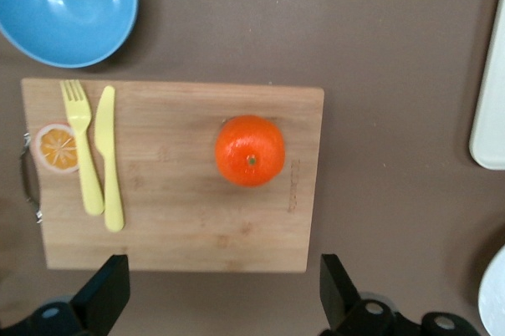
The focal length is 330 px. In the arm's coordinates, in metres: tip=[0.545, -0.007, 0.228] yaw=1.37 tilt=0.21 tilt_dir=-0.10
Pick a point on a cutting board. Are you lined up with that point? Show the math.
Cutting board: at (191, 221)
Spot straight below the gripper: (231, 155)
Offset right in the image: about -0.053 m
Offset up in the image: about -0.103 m
Image right, in the arm's axes = (cos(yaw), sin(yaw)) = (cos(1.37), sin(1.37)) = (0.199, 0.980)
Image up, in the arm's axes = (-sin(yaw), cos(yaw)) = (-0.980, 0.199)
Move = offset right * image right + offset up * image up = -0.053 * (0.199, 0.980) + (-0.103) * (-0.980, 0.199) = (0.090, -0.072) m
Target = tip + move = (0.545, -0.007) + (0.090, -0.072) = (0.635, -0.079) m
Length of the move = sqrt(0.090^2 + (-0.072)^2) = 0.115 m
Lined up (within 0.02 m)? 0.115 >= 0.02, so no
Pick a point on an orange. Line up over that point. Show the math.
Orange: at (249, 144)
Spot straight below the gripper: (231, 155)
Offset right in the image: about 0.017 m
Offset up in the image: about 0.011 m
Image right, in the arm's axes = (cos(yaw), sin(yaw)) = (cos(1.37), sin(1.37)) = (0.199, 0.980)
Image up, in the arm's axes = (-sin(yaw), cos(yaw)) = (-0.980, 0.199)
Move = offset right * image right + offset up * image up = 0.017 * (0.199, 0.980) + 0.011 * (-0.980, 0.199) = (-0.007, 0.019) m
Target = tip + move = (0.545, -0.007) + (-0.007, 0.019) = (0.538, 0.012) m
Length of the move = sqrt((-0.007)^2 + 0.019^2) = 0.02025 m
Lined up before moving (within 0.02 m)? 0.02025 >= 0.02, so no
